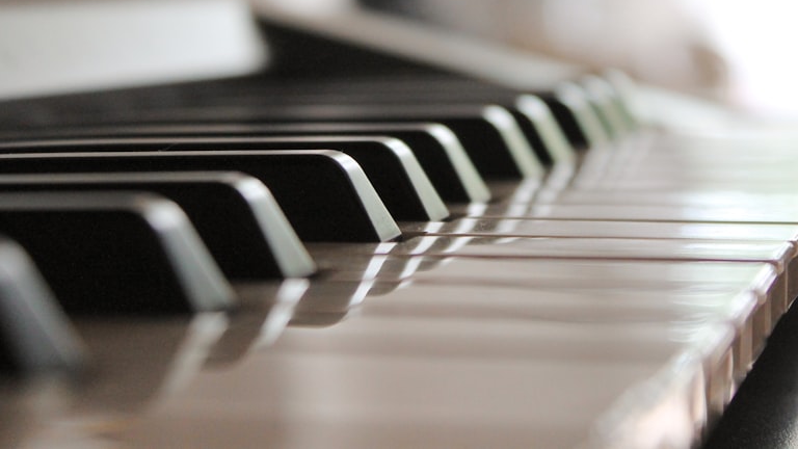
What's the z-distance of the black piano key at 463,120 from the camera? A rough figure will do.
about 43 centimetres

